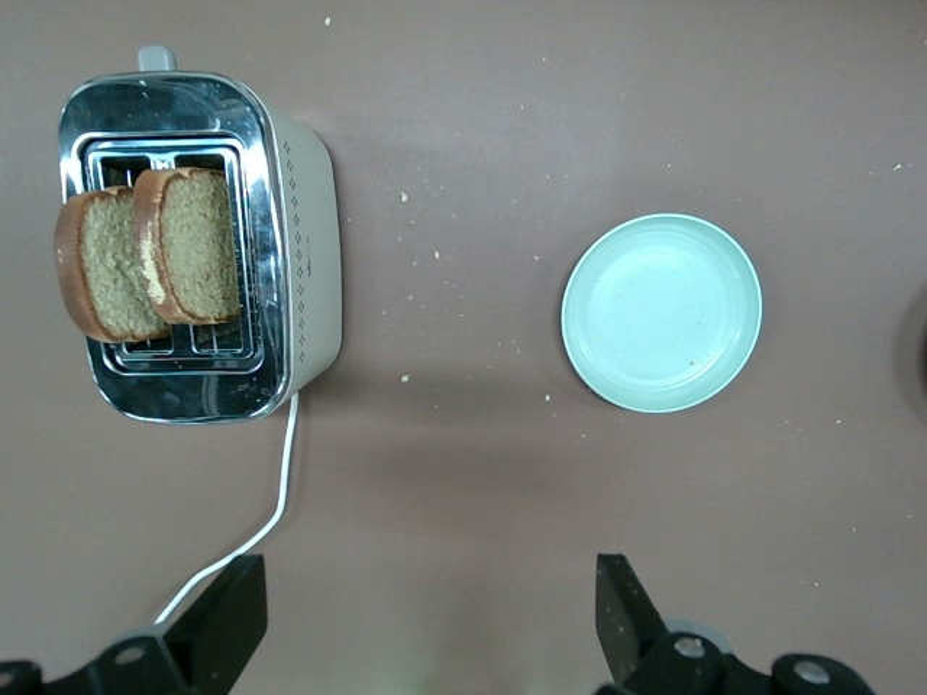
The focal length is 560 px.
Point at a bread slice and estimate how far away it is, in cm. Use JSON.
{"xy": [105, 293], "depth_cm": 36.4}
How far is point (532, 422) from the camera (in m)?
0.60
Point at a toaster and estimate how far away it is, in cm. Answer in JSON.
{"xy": [160, 116], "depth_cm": 37.3}
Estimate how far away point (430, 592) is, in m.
0.64
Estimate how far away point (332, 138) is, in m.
0.55
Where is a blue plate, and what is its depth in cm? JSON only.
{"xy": [661, 317], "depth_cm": 56.9}
